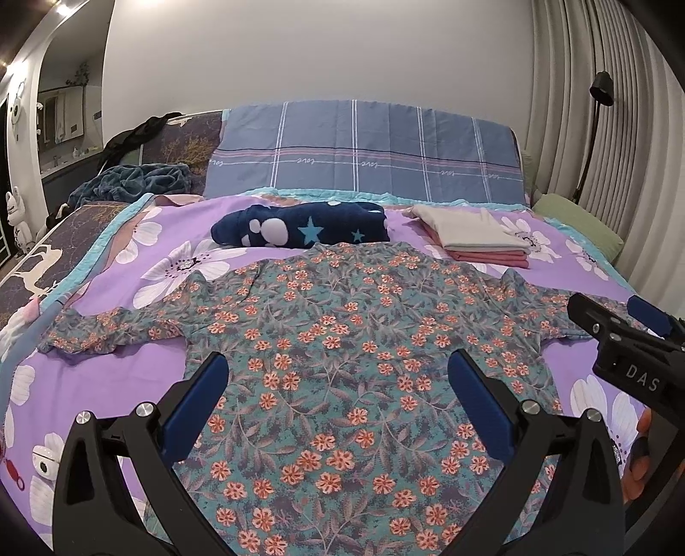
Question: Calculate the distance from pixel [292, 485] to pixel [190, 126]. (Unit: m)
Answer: Approximately 1.348 metres.

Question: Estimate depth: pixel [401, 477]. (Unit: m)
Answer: Roughly 0.171 metres from the viewpoint.

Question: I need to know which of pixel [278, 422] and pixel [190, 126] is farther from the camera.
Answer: Pixel [190, 126] is deeper.

